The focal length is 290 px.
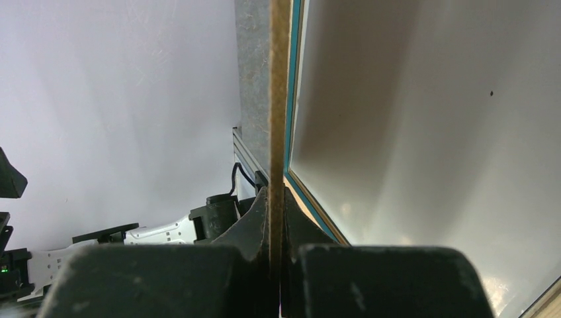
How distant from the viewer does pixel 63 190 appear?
0.689 meters

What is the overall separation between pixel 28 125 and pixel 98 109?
137 millimetres

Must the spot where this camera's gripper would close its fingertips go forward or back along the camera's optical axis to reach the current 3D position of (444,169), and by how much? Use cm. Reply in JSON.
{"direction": "forward", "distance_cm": 4.7}

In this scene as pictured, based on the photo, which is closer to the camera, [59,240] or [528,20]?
[528,20]

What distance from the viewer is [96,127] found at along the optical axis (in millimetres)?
654

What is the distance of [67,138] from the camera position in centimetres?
64.1

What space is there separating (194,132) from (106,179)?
24.6 cm

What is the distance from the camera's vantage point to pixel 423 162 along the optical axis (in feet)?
0.698

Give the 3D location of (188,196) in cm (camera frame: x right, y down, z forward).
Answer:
(-26.4, 10.6, 83.0)

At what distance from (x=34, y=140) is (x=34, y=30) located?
229 mm

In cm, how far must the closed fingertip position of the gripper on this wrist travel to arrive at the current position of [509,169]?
13.2

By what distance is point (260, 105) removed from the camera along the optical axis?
53.7cm

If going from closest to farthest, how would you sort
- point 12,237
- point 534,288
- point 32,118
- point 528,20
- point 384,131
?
point 528,20 < point 534,288 < point 384,131 < point 32,118 < point 12,237

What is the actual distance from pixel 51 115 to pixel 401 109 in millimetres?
703

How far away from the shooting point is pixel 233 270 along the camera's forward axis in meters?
0.035

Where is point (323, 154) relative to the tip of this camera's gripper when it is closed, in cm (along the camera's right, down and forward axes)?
(5.6, -2.4, 20.3)

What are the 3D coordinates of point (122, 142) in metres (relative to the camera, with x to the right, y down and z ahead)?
(-0.381, -0.042, 0.691)

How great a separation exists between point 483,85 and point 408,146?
0.071 meters

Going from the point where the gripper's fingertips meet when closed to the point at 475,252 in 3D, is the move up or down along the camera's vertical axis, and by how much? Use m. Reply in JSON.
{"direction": "down", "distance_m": 0.044}

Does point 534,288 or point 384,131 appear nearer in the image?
point 534,288

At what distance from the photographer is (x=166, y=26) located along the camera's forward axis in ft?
2.020

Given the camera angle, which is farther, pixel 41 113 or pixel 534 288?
pixel 41 113

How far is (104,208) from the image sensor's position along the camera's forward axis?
74.9 centimetres

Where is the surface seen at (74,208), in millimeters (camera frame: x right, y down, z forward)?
(-519, 123, 719)

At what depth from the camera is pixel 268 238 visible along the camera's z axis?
0.082 metres

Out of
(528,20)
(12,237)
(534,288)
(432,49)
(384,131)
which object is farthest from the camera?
(12,237)

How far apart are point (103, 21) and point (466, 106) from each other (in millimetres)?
662
